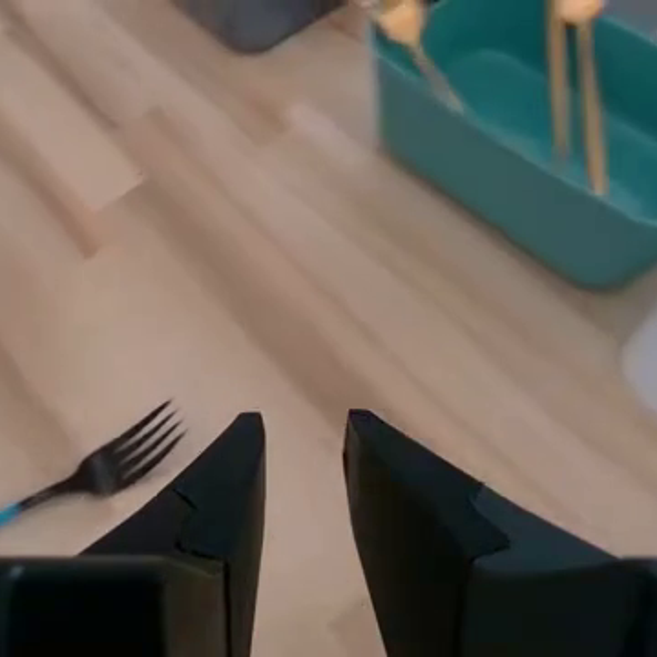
<question>Would a rightward motion of the gripper carry it toward the fork at column 132, row 455? Reply YES or NO.</question>
<answer>NO</answer>
<question>In this image, should the gripper shift left or right to widen the gap between itself and the grey bin at column 256, row 33?</question>
<answer>right</answer>
<question>On screen, must the grey bin at column 256, row 33 move down or up to reach the fork at column 132, row 455?</question>
<answer>down</answer>
